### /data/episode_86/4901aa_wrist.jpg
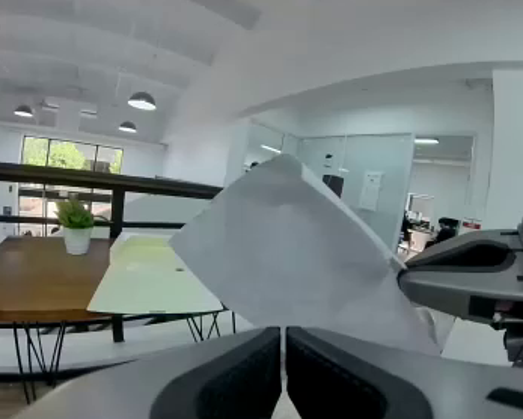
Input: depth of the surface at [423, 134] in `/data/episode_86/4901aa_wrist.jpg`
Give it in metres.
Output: 2.92
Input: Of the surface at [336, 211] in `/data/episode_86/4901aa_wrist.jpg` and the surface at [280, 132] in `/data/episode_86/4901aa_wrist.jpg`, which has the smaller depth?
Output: surface at [336, 211] in `/data/episode_86/4901aa_wrist.jpg`
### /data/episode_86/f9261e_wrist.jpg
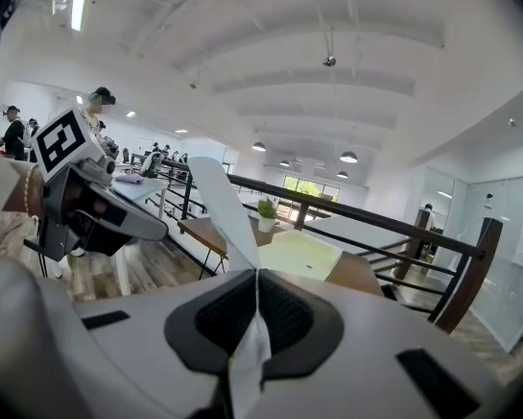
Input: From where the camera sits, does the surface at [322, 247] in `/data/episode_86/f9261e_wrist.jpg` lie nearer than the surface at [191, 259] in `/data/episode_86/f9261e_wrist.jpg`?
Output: yes
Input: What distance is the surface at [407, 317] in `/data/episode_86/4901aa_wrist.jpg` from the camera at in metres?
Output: 0.15
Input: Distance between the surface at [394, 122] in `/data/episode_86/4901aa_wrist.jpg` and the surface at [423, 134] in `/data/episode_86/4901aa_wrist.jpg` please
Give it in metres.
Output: 0.57
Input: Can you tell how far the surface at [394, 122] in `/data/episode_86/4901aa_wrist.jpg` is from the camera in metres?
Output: 3.31
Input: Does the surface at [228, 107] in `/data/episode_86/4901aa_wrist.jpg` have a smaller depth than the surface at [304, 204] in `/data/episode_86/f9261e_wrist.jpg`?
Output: no
